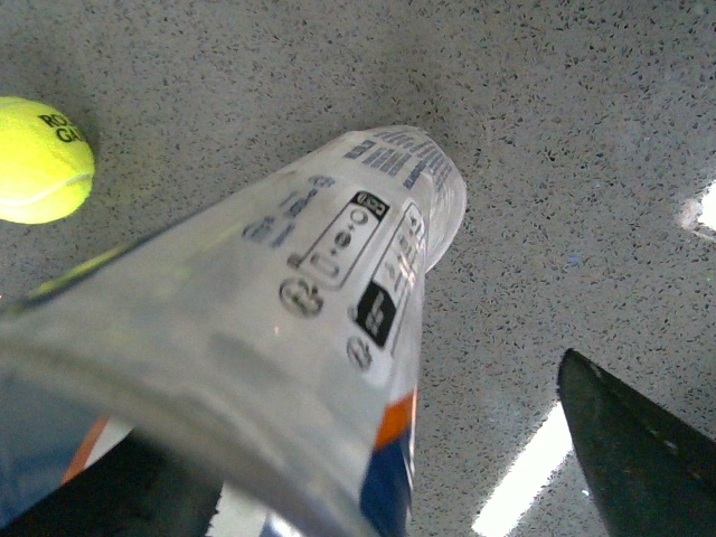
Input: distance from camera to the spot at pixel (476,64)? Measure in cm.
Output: 21.8 centimeters
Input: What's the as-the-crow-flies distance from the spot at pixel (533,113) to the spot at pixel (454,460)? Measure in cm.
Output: 21.0 centimeters
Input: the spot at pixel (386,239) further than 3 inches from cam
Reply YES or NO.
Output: YES
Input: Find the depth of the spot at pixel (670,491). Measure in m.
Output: 0.069 meters
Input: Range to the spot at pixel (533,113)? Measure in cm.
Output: 21.8 centimeters
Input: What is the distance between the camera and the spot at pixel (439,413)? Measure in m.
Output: 0.277 meters
